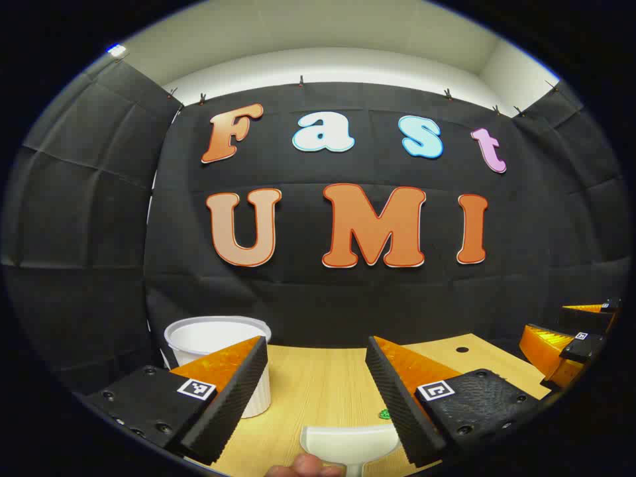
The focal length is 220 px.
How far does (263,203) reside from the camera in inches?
26.79

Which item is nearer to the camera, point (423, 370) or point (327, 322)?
point (423, 370)

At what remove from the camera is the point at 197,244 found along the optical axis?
69.3 cm

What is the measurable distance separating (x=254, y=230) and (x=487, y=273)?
34.98 inches

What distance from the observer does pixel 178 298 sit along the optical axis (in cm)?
67.3

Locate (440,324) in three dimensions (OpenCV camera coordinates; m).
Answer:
(0.461, 0.361, 0.635)

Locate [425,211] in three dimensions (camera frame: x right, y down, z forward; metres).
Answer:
(0.371, -0.106, 0.659)

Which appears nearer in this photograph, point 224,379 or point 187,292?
point 224,379

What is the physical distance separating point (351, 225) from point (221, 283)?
0.50 m

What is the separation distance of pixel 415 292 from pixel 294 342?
0.46 m

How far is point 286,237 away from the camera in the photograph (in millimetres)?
668

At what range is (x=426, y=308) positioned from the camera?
64.6 centimetres

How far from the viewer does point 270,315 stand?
0.65 m

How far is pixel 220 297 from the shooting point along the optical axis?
0.68 meters

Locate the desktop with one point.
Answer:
[322,383]

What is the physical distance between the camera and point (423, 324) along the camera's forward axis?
64.2 cm

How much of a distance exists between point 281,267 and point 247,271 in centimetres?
11.8
